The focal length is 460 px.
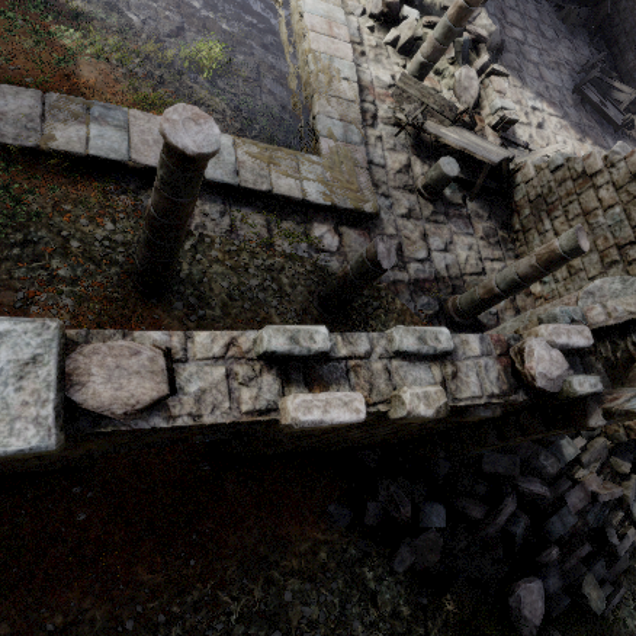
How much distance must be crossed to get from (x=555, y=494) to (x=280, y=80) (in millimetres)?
11299

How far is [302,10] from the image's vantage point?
12520 millimetres

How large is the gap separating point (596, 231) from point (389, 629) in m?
9.65

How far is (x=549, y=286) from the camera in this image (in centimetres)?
1208

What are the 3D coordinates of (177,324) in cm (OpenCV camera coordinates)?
(-238, 14, 790)

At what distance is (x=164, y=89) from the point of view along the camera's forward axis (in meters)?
10.2

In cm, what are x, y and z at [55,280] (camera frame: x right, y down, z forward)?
(-410, -55, 731)

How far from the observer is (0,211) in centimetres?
744

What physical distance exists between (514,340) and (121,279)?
6.14 metres

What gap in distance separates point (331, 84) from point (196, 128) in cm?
807

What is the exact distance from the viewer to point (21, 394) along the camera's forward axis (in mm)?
2657

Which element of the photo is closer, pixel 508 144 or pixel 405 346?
pixel 405 346

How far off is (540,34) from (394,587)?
20.5 m

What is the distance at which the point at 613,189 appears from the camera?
1077 centimetres

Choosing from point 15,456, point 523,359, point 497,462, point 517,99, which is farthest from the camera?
point 517,99

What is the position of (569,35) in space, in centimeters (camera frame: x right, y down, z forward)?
(1029, -1144, 1994)

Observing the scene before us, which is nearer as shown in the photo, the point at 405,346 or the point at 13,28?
the point at 405,346

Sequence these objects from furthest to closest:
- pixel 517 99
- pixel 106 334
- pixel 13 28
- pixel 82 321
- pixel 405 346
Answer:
1. pixel 517 99
2. pixel 13 28
3. pixel 82 321
4. pixel 405 346
5. pixel 106 334

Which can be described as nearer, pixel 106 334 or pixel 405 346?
pixel 106 334

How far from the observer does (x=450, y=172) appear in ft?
37.9

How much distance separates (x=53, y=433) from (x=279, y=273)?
22.7ft

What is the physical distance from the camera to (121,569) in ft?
19.4

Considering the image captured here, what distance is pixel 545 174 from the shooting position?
1242 cm
